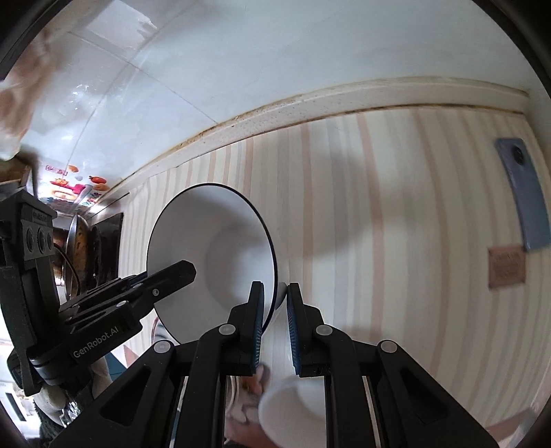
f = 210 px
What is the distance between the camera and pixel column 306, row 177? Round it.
It's 27 cm away.
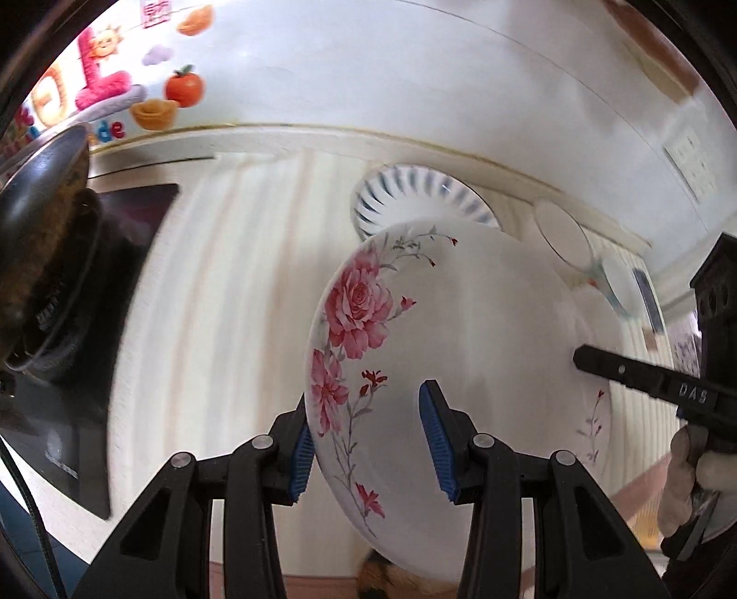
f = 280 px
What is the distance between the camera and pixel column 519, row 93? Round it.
It's 22 cm away.
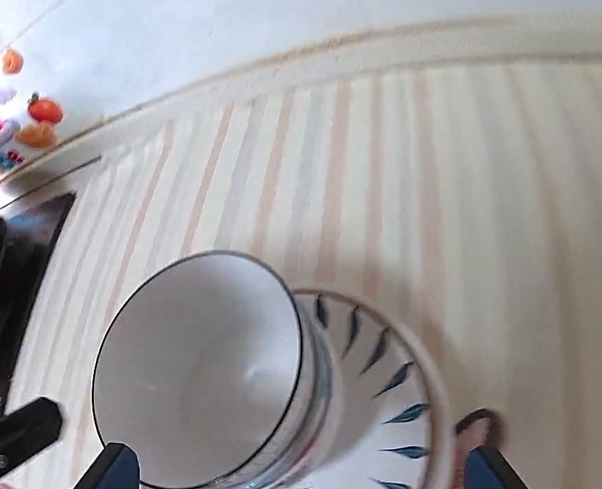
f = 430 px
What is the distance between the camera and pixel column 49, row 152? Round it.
It's 57 cm away.
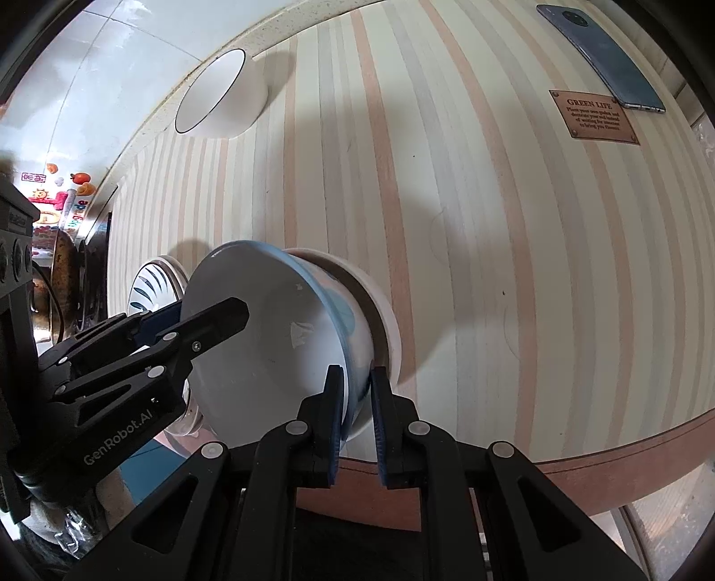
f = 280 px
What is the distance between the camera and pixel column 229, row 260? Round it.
It's 14 cm away.
